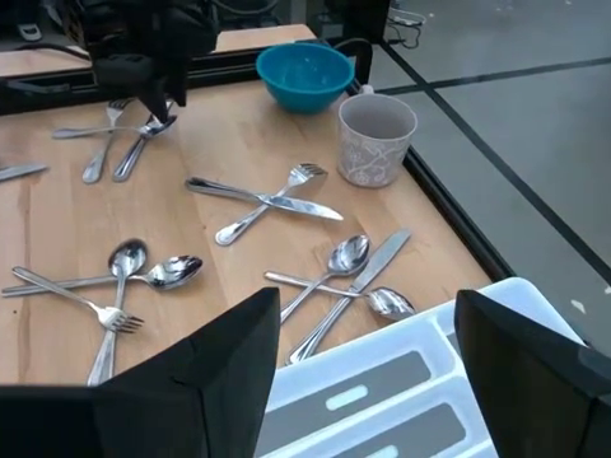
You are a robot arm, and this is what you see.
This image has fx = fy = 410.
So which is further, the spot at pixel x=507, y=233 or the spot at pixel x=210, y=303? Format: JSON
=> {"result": "spot at pixel x=507, y=233"}
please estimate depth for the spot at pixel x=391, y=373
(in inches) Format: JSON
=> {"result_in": 15.3}
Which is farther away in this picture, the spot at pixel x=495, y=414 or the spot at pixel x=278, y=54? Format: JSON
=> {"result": "spot at pixel x=278, y=54"}
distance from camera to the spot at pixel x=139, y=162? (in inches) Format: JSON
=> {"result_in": 23.0}
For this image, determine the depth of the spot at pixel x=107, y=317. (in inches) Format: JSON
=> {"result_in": 16.9}
